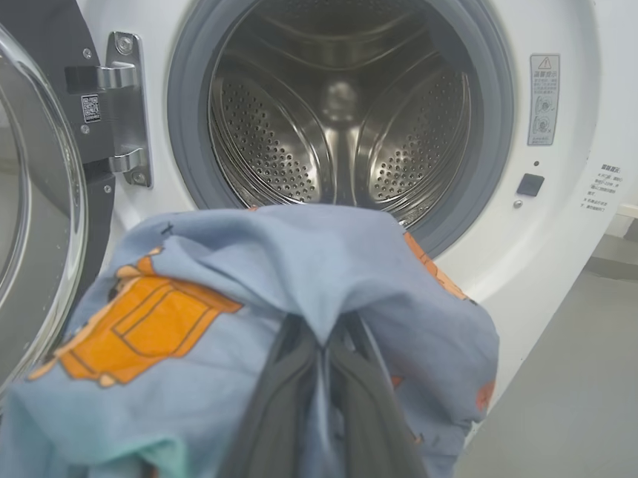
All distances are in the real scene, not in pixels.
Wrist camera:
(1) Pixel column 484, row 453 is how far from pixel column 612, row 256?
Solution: 102.7 centimeters
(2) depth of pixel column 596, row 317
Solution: 99.1 centimeters
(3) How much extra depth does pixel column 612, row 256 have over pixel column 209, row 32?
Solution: 92.8 centimeters
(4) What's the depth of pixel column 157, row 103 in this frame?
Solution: 33.0 centimeters
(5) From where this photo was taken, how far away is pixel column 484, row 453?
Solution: 58.4 centimeters
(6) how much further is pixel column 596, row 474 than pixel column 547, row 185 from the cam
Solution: 22.0 centimeters
